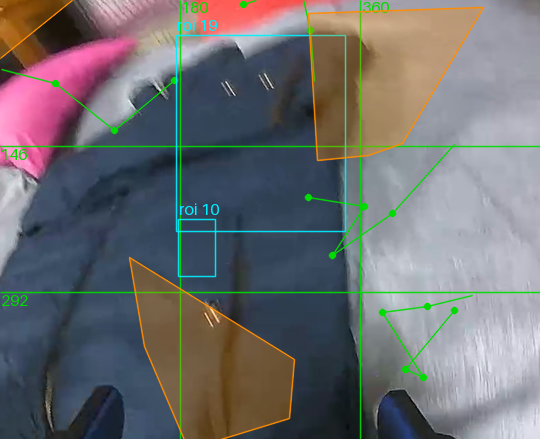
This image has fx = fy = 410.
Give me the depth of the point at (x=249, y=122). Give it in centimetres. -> 34.5 cm.
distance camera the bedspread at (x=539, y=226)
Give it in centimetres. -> 18.2 cm.
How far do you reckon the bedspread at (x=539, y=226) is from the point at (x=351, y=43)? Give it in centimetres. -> 28.0 cm.
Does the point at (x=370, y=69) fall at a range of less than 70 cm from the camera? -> Yes.
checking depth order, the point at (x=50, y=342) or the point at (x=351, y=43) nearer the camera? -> The point at (x=50, y=342).
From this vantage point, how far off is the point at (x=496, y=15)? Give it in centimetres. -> 40.9 cm.
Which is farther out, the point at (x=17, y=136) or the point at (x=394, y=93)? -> The point at (x=17, y=136).
